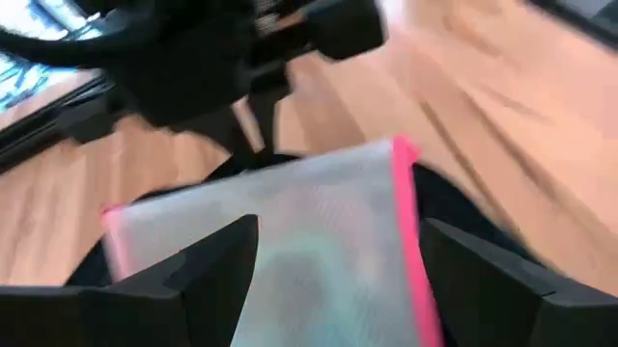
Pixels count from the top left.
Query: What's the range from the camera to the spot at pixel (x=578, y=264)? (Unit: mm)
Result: 173 millimeters
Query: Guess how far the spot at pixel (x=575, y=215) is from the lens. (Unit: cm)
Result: 18.6 centimeters
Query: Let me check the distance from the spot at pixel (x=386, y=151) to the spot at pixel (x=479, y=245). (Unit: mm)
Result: 121 millimeters
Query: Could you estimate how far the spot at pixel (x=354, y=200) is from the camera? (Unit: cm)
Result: 19.6 centimeters
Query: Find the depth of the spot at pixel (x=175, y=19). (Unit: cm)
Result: 10.6 centimeters
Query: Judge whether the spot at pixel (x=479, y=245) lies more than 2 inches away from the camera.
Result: Yep
